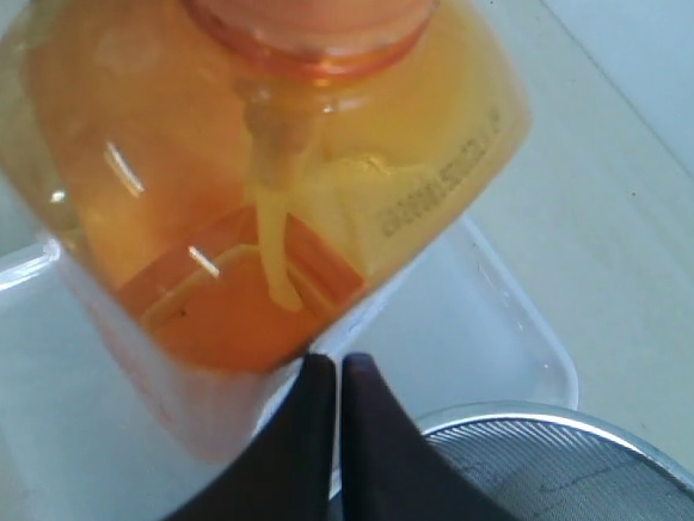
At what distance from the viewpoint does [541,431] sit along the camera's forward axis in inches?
8.23

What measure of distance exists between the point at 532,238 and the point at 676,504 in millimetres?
158

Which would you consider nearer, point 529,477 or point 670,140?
point 529,477

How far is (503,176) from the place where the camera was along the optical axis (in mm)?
349

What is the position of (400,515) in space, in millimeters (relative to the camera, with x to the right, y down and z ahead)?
(6, 28, 66)

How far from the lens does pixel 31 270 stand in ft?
0.886

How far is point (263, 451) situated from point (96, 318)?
211 mm

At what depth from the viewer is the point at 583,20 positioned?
0.404 m

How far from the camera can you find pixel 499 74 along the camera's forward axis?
0.383 m

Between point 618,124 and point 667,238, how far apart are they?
83 millimetres

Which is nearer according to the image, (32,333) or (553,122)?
(32,333)

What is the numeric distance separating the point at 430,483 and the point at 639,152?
368 mm

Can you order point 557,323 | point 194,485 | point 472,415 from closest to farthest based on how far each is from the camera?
point 472,415 < point 194,485 < point 557,323

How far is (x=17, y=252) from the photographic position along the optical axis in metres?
0.271

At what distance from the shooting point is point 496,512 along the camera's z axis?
0.221 ft

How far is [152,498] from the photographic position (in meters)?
0.245

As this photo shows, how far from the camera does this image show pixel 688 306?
0.338 meters

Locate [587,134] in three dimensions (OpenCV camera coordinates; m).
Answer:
(0.154, -0.081, 0.377)

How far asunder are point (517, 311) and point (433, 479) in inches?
9.96

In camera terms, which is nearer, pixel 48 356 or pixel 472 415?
pixel 472 415

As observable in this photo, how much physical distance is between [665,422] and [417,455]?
11.02 inches

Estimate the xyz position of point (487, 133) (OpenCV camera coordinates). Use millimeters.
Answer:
(86, -78, 358)

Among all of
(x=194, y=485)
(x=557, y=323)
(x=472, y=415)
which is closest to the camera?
(x=472, y=415)
